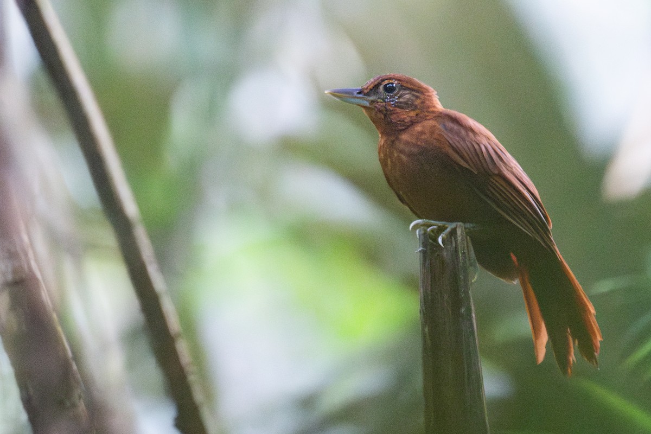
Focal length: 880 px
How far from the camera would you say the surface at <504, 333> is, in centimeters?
45
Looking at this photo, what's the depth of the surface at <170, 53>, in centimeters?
46
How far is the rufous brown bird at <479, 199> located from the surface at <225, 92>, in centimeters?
16
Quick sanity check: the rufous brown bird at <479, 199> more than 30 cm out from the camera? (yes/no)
Yes
